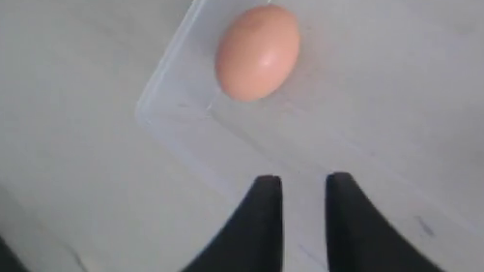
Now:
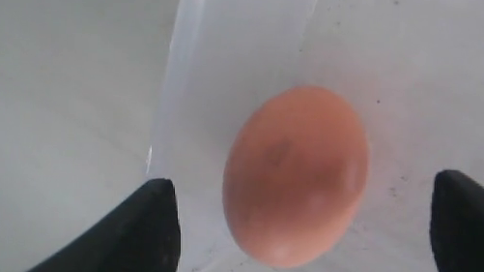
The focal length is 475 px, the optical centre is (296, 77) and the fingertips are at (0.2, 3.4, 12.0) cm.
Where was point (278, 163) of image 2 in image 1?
[254, 31]
